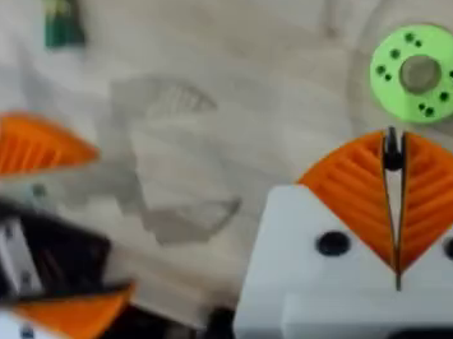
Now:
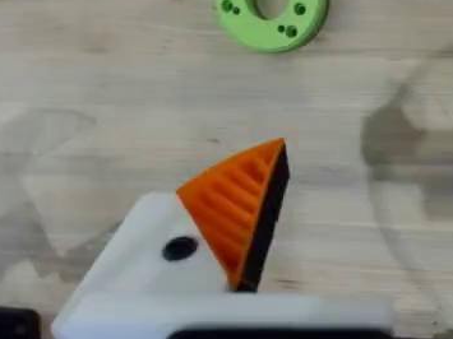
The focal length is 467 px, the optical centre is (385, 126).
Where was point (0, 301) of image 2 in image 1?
[79, 225]
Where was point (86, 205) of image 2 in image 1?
[184, 176]
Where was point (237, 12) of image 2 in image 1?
[388, 78]
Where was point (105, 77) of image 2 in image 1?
[239, 77]
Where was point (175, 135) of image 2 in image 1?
[286, 149]
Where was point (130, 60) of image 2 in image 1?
[268, 72]
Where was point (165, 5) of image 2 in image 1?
[317, 37]
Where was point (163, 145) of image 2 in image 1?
[273, 154]
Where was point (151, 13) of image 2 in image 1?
[302, 39]
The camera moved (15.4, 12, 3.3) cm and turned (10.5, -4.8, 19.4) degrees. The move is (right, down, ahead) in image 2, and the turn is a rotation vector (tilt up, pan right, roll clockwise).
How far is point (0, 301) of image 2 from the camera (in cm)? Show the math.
Same point in image 1: (79, 225)
Lens distortion: small
With the camera's turn undone = (79, 225) rotated by (-10.5, 4.8, -19.4) degrees = (176, 406)
Shift in x = 176 − 0 = 176 px
Pixels from centre = 176 − 385 = -209 px
Depth = (focal length × move right − pixels from centre × move ahead) ÷ shift = (467 × 15.4 − (-209) × 3.3) ÷ 176 = (7191.8 − (-689.7)) ÷ 176 = 7881.5 ÷ 176 = 44.8 cm
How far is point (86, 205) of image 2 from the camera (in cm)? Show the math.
Same point in image 1: (184, 176)
Lens distortion: small
With the camera's turn undone = (184, 176) rotated by (-10.5, 4.8, -19.4) degrees = (262, 321)
Shift in x = 262 − 86 = 176 px
Pixels from centre = 262 − 385 = -123 px
Depth = (focal length × move right − pixels from centre × move ahead) ÷ shift = (467 × 15.4 − (-123) × 3.3) ÷ 176 = (7191.8 − (-405.9)) ÷ 176 = 7597.7 ÷ 176 = 43.2 cm
